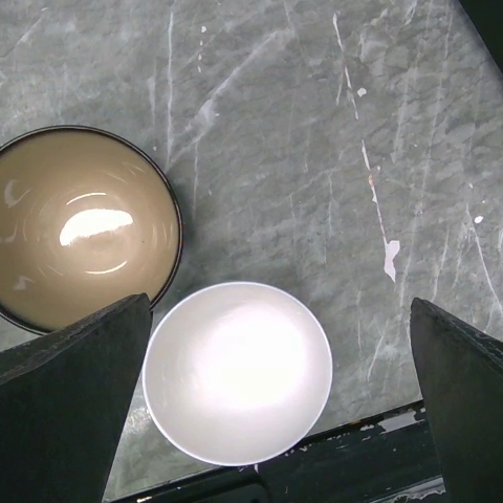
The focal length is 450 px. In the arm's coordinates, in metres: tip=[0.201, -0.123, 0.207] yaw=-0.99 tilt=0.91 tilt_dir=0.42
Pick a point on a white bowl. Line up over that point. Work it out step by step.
White bowl: at (237, 364)
Where the gripper would land: (242, 283)
Error right in the picture: about 0.000 m
Error up in the picture: about -0.061 m
Picture right, in the arm's axes = (cos(yaw), sin(yaw)) = (cos(-0.99), sin(-0.99)) = (0.549, -0.836)
Picture up, in the arm's axes = (-sin(yaw), cos(yaw)) = (0.836, 0.549)
Move = error right * picture right + error up * picture up = 0.000 * (0.549, -0.836) + (-0.061) * (0.836, 0.549) = (-0.051, -0.033) m
Goal = tip + move = (0.201, -0.123) + (-0.051, -0.033) = (0.150, -0.156) m
Distance to move = sqrt((-0.051)^2 + (-0.033)^2) = 0.061 m
Lined up before the move (within 0.02 m)? 0.061 >= 0.02, so no
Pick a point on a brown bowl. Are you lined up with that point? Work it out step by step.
Brown bowl: at (70, 230)
Where the gripper would land: (242, 283)
Error right in the picture: about -0.114 m
Error up in the picture: about 0.034 m
Picture right, in the arm's axes = (cos(yaw), sin(yaw)) = (cos(-0.99), sin(-0.99)) = (0.549, -0.836)
Picture up, in the arm's axes = (-sin(yaw), cos(yaw)) = (0.836, 0.549)
Move = error right * picture right + error up * picture up = -0.114 * (0.549, -0.836) + 0.034 * (0.836, 0.549) = (-0.034, 0.114) m
Goal = tip + move = (0.201, -0.123) + (-0.034, 0.114) = (0.167, -0.009) m
Distance to move = sqrt((-0.034)^2 + 0.114^2) = 0.119 m
Lined up (within 0.02 m)? 0.119 >= 0.02, so no
